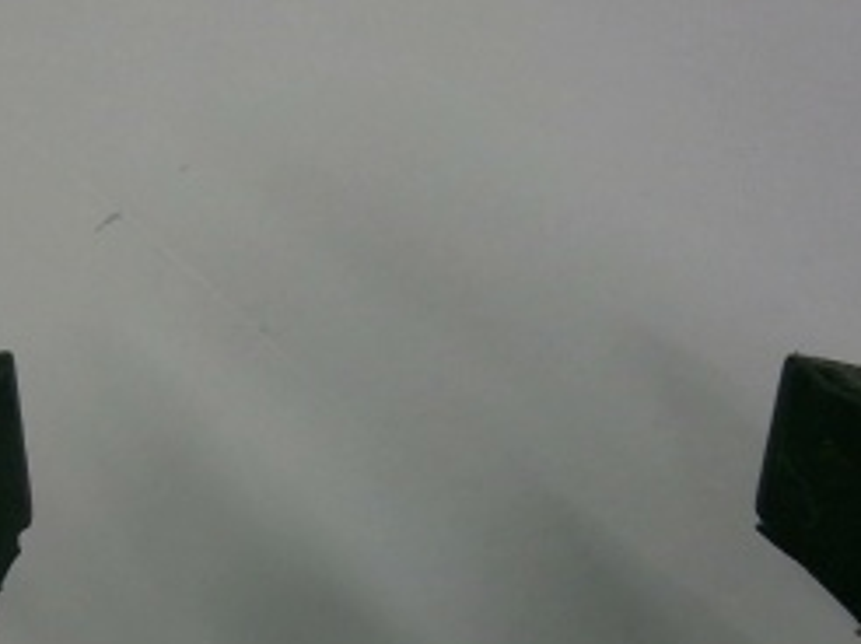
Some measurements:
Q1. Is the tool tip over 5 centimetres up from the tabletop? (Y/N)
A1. N

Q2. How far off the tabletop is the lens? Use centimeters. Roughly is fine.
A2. 13

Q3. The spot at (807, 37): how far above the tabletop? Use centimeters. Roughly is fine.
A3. 0

